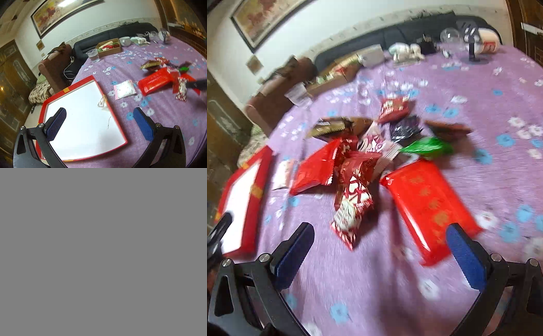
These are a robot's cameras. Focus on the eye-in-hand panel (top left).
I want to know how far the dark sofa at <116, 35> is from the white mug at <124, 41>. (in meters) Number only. 0.99
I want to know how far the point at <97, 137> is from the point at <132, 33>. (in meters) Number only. 1.61
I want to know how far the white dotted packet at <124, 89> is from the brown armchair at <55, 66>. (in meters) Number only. 1.30
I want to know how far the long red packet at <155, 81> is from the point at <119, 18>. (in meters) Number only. 1.72
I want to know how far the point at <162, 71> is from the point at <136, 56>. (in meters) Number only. 0.20
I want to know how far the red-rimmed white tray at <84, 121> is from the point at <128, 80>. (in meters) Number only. 0.19
